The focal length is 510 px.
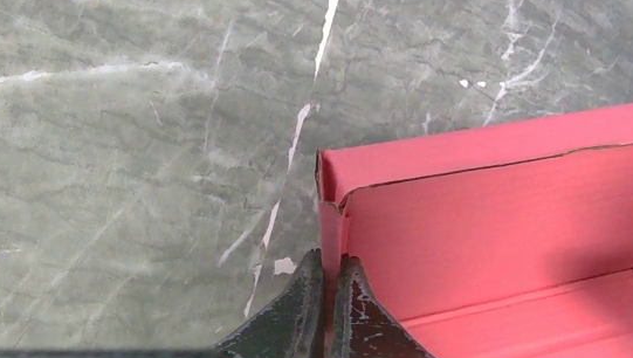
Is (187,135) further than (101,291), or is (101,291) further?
(187,135)

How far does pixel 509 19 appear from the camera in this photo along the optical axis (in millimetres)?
255

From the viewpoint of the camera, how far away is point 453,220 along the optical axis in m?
0.16

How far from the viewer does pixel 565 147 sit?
0.418 ft

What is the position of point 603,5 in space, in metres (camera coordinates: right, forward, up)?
(0.171, 0.291, 0.103)

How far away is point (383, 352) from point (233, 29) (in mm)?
149

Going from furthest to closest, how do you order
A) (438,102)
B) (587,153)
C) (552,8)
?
(552,8) > (438,102) > (587,153)

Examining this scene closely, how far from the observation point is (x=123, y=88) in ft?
0.57

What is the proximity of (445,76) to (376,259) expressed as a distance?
0.356 feet

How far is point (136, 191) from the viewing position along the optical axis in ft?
0.55

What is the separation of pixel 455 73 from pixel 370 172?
13.0cm

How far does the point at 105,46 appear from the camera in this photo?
0.574ft

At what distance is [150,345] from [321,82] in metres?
0.11

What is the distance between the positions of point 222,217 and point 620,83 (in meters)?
0.24

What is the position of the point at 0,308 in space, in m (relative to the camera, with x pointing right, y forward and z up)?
(-0.088, 0.146, -0.036)

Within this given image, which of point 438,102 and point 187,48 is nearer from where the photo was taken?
point 187,48

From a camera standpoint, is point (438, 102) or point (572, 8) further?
point (572, 8)

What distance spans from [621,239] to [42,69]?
0.21 m

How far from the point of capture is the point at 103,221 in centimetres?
16.1

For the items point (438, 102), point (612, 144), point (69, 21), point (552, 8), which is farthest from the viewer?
point (552, 8)

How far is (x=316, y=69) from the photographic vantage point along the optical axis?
0.20 meters

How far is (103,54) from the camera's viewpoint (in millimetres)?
174

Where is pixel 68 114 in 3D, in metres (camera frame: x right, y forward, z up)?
(-0.077, 0.165, 0.020)
